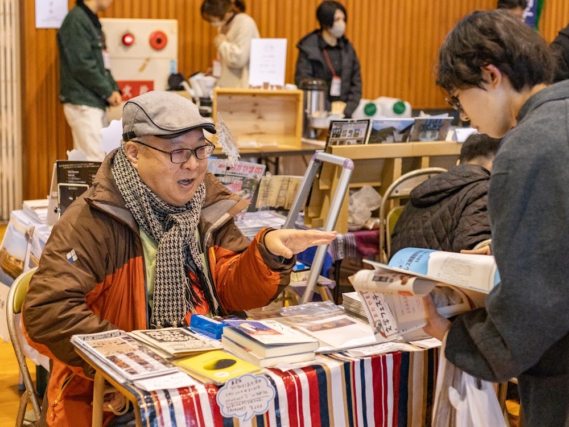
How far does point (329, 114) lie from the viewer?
17.2 feet

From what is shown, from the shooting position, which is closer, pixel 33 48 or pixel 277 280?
pixel 277 280

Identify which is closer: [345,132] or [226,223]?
[226,223]

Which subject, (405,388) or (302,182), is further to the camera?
(302,182)

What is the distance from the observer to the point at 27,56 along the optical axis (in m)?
6.88

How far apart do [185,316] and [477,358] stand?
3.33ft

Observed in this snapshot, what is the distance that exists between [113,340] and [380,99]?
17.7ft

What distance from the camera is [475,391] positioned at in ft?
5.70

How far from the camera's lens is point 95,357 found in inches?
66.8

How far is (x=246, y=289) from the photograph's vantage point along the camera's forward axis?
232cm

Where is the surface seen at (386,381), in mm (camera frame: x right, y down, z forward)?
(250, 413, 1844)

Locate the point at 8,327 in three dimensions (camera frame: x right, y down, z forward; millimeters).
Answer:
(-807, 332, 2209)

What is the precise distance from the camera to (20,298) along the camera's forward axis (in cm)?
229

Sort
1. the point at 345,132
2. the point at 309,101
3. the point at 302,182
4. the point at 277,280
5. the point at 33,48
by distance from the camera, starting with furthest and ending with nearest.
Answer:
the point at 33,48 > the point at 309,101 > the point at 345,132 > the point at 302,182 > the point at 277,280

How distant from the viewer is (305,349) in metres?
1.76

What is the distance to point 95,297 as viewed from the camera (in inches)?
84.3

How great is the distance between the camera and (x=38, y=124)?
702 cm

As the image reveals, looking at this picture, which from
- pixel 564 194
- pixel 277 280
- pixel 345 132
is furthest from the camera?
pixel 345 132

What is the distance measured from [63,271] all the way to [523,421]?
1.24 meters

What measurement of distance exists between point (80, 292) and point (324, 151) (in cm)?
207

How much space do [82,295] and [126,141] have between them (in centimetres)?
50

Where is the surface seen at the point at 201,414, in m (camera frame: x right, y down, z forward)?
(-0.17, 0.42, 1.56)

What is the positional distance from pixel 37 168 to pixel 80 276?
17.5 ft
